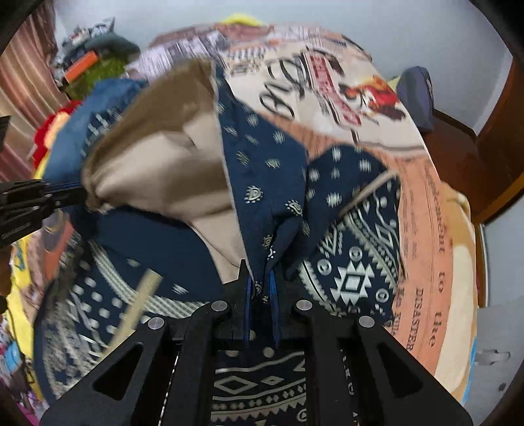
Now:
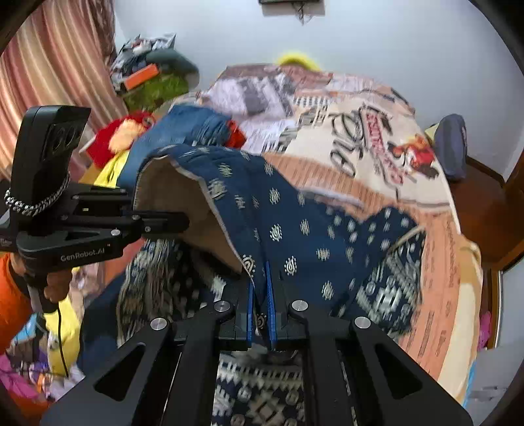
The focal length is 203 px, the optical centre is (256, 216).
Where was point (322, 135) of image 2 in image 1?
[254, 81]
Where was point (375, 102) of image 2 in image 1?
[322, 46]
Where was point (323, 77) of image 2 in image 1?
[262, 29]
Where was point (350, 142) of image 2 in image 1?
[287, 83]
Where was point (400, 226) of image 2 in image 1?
[357, 171]
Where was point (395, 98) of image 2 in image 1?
[347, 43]
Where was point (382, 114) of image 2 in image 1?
[330, 56]
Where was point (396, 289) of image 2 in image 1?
[366, 264]
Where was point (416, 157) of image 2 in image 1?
[375, 98]
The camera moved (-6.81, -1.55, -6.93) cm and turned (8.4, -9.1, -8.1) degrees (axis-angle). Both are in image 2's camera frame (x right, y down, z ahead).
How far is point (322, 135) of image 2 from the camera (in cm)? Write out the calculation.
Same point in image 1: (254, 81)
Lens distortion: too large to triangulate
Depth ~ 38.7 cm
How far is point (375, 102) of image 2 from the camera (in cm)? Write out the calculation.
Same point in image 1: (322, 46)
Lens distortion: too large to triangulate
Depth ~ 45.8 cm
